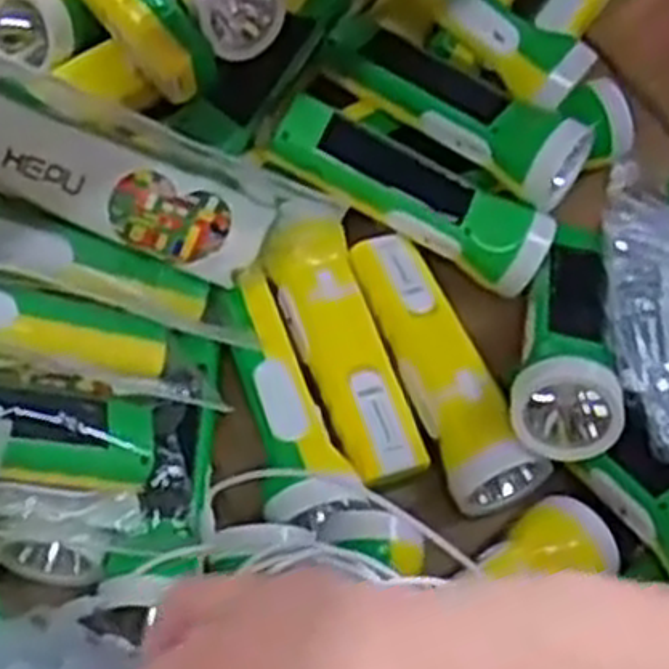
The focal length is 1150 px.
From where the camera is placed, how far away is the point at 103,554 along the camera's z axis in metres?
0.553

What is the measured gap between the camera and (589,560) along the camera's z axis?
1.838ft

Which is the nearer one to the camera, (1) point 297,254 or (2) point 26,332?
(2) point 26,332

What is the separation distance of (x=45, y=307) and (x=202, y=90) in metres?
0.155

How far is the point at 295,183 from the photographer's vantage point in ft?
2.132

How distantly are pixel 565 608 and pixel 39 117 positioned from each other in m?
0.349

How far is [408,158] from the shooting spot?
65.1 centimetres

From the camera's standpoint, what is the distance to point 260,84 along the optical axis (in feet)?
2.120

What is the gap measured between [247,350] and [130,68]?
172 mm

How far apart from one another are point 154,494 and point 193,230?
132 mm

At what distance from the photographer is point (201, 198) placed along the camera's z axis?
0.566 m

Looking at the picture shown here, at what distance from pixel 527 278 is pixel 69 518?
28.5cm

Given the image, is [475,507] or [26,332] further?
[475,507]

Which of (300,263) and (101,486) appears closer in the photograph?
(101,486)

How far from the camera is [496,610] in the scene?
28.8cm

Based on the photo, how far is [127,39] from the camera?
0.616m

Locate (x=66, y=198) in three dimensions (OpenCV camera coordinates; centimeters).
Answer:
(-12.9, -6.6, 54.8)

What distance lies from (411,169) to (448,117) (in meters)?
0.037

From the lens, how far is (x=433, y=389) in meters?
0.607

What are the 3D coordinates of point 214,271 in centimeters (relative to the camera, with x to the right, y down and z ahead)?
(-6.2, -3.2, 59.0)

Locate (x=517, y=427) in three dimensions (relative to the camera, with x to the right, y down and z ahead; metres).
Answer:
(0.089, 0.045, 0.568)
